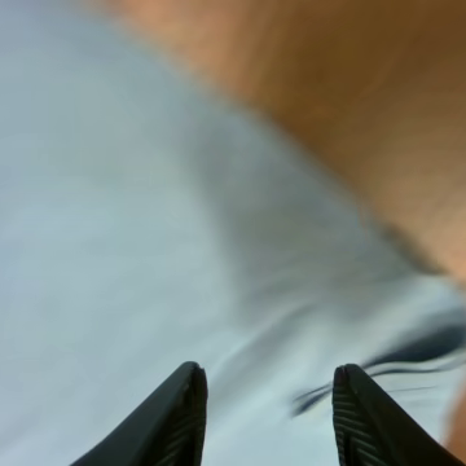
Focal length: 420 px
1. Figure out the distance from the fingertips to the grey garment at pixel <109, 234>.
9.5 centimeters
